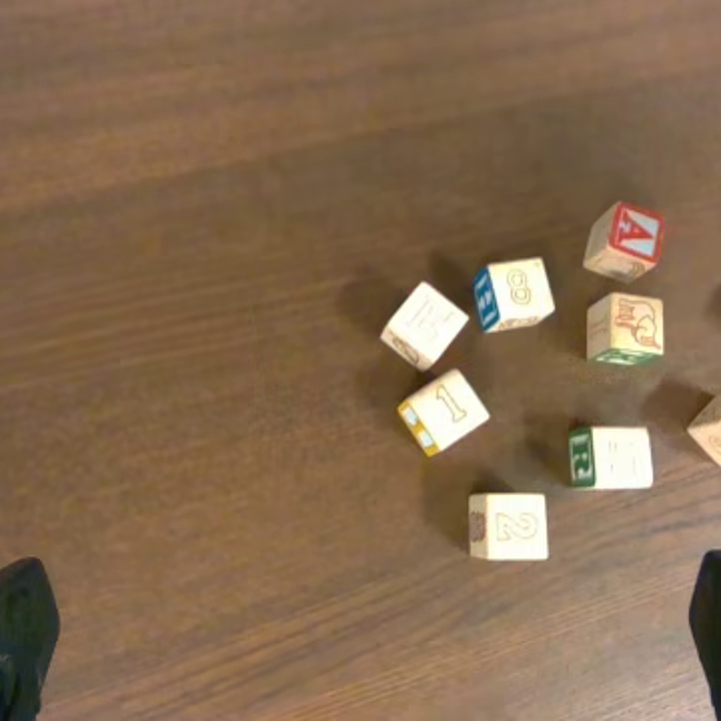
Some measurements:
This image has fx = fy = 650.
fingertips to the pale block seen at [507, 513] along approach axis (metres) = 0.175
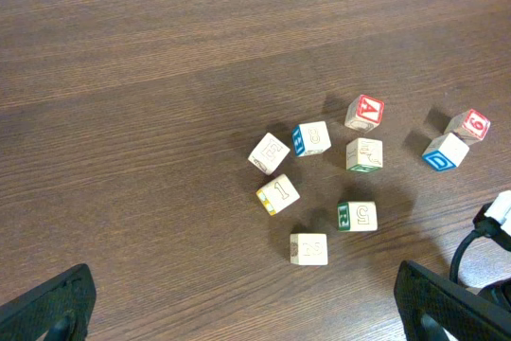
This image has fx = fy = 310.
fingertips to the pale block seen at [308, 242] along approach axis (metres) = 0.174
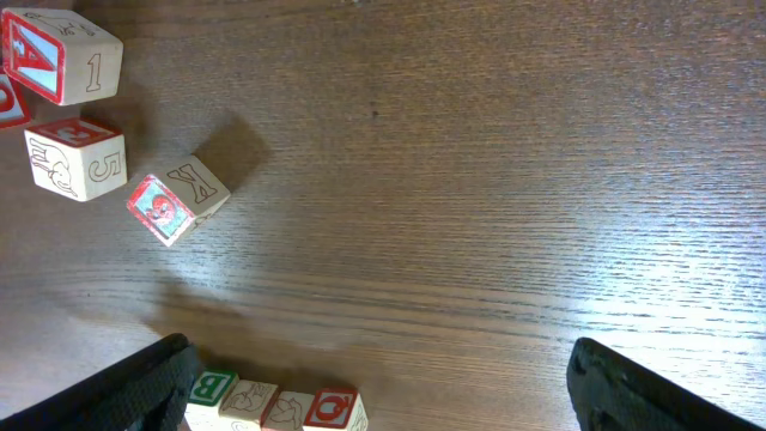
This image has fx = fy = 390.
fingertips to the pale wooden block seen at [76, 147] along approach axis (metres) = 0.108
